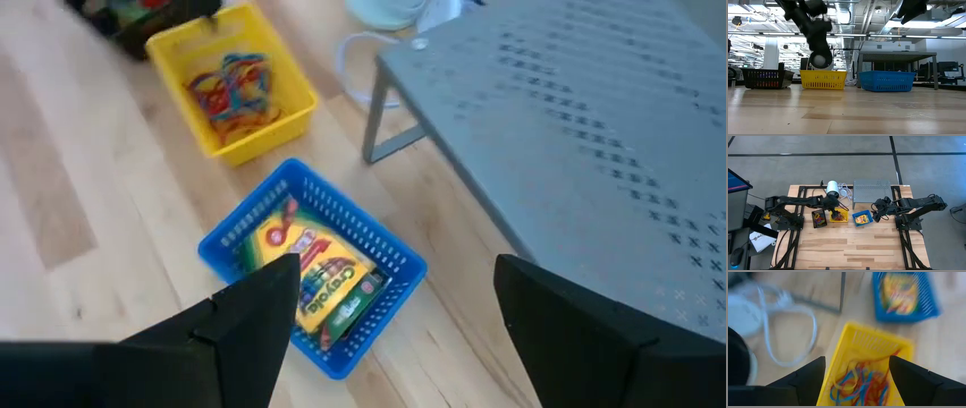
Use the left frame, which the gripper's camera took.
[INFO] hand lateral shift for the yellow-and-green crayon boxes @ column 312, row 278: 54 millimeters to the left
[INFO] Own-frame vertical TCP shift toward the yellow-and-green crayon boxes @ column 312, row 278: Down
